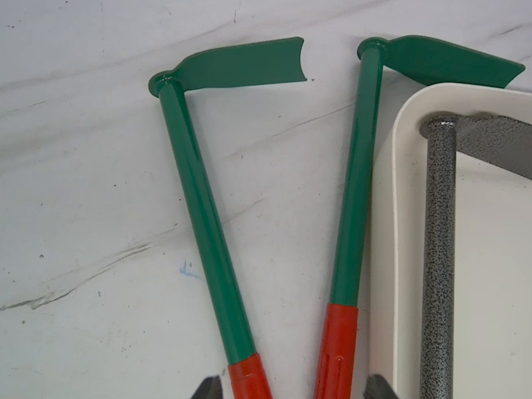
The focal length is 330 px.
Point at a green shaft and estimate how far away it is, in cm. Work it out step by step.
Pixel: (200, 202)
Opposite edges: (166, 80), (243, 359)
Size in the image = sqrt((243 - 166)^2 + (359 - 80)^2) = 289 px
Real size ≈ 22.1 cm
Depth = focal length * real size / size in the image = 330 * 22.1 / 289 = 25.2 cm
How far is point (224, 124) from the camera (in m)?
0.305
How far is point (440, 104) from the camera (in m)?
0.265
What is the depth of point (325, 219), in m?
0.289
